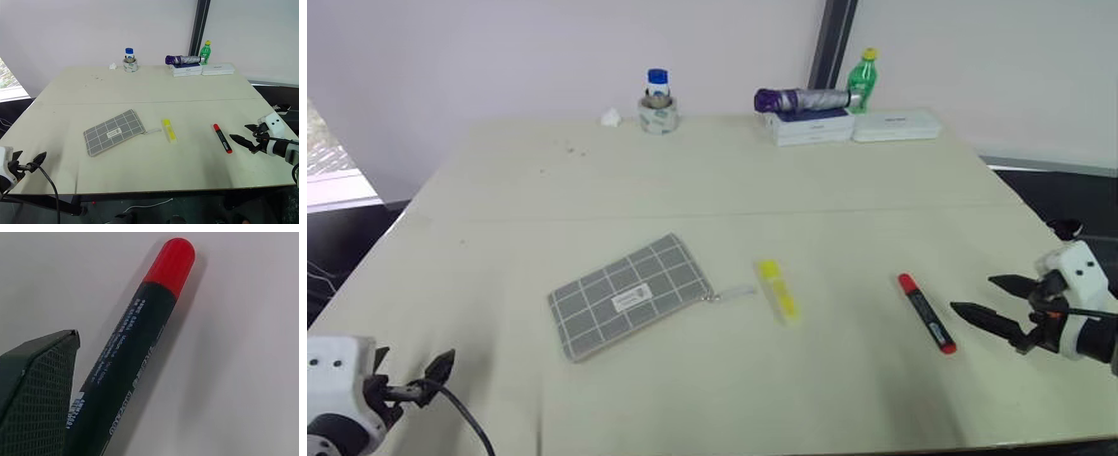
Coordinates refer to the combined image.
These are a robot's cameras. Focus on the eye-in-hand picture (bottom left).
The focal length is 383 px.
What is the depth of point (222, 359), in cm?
16.3
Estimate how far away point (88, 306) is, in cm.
17.4
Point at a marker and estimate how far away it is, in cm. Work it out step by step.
Position in the image: (126, 368)
Edges: (93, 366), (135, 386)
Size in pixels = sqrt((135 - 93)^2 + (386 - 366)^2) = 47 px
Real size: about 1.8 cm
Depth = focal length * real size / size in pixels = 383 * 1.8 / 47 = 14.7 cm
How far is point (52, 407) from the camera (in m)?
0.081
